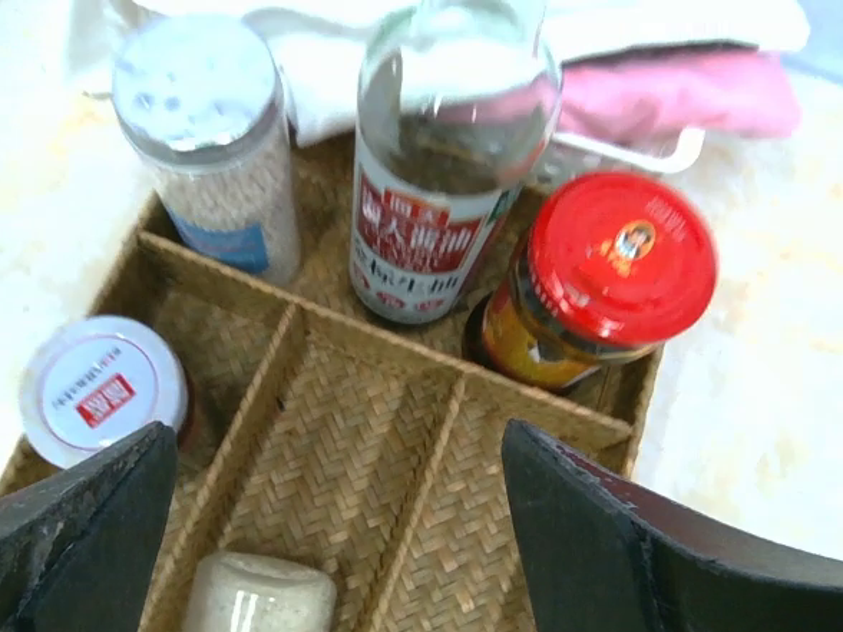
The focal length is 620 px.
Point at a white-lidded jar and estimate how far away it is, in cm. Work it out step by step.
Position in the image: (103, 380)
Endpoints: (20, 405), (183, 371)
Size in pixels = √((183 − 20)² + (405 − 371)²) = 167 px
Actual size ≈ 6.2 cm
Depth = focal length × actual size ÷ size in pixels = 620 × 6.2 ÷ 167 = 23.0 cm
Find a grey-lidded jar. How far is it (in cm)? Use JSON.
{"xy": [197, 89], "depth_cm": 20.8}
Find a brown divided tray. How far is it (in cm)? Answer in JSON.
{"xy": [349, 483], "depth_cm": 32.3}
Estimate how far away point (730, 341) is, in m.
0.354
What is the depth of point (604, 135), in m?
0.288
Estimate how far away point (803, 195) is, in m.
0.383
